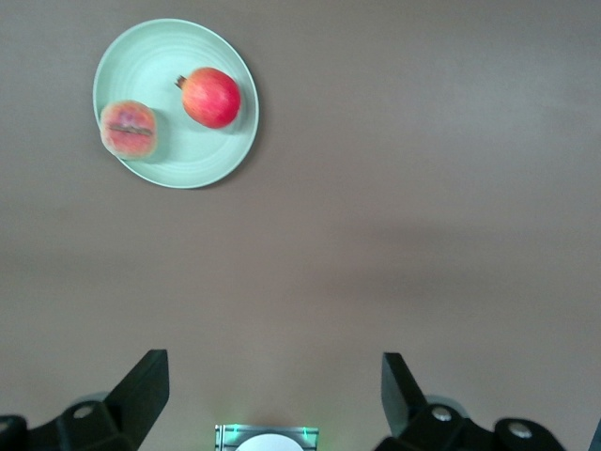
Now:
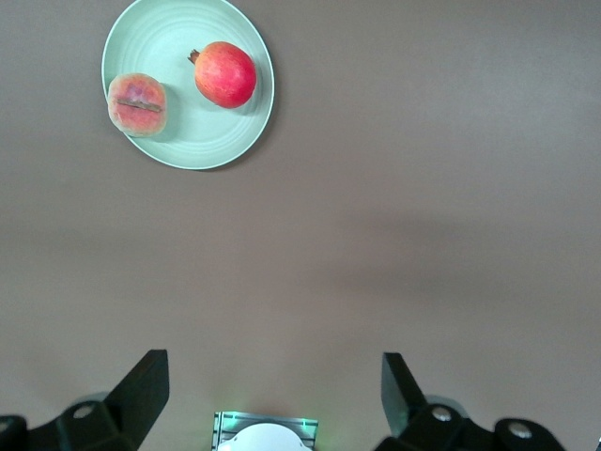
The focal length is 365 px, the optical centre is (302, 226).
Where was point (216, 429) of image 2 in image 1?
[218, 444]
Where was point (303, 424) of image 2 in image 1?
[304, 433]
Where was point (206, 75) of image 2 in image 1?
[192, 99]
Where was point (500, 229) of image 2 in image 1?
[482, 230]
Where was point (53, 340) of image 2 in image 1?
[52, 363]
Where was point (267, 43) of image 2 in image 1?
[249, 66]
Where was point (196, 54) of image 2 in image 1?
[183, 79]
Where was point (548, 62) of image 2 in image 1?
[513, 72]
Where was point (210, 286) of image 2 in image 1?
[206, 300]
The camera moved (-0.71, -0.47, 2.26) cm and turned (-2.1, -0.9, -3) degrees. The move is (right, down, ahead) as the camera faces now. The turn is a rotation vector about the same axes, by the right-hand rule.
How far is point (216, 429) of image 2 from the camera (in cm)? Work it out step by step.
Match in image 1: (218, 444)
Lens distortion: small
Corrected for the turn = (218, 444) rotated by (2.1, 0.9, 3) degrees = (215, 421)
Shift in y = 421 - 429 = -8 px, too small to triangulate
Depth: about 68.8 cm
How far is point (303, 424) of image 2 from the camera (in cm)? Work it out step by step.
Match in image 1: (304, 433)
Lens distortion: small
Corrected for the turn = (304, 433) rotated by (2.1, 0.9, 3) degrees = (299, 416)
Shift in y = 416 - 424 = -8 px, too small to triangulate
Depth: about 68.9 cm
